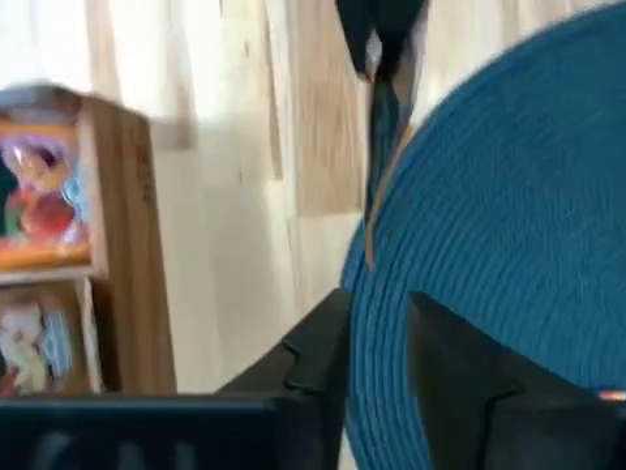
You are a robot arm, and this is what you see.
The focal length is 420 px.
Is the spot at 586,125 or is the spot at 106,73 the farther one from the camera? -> The spot at 106,73 lies farther out.
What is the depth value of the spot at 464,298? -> 8.5 inches or so.
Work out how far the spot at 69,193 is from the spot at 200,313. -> Approximately 3.5 inches.
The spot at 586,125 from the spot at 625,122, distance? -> Estimated: 0.7 inches.
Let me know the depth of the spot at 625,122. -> 7.8 inches.
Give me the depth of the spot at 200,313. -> Maybe 9.6 inches.
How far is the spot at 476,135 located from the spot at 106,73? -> Estimated: 8.3 inches.
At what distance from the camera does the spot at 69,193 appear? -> I'd say 8.4 inches.
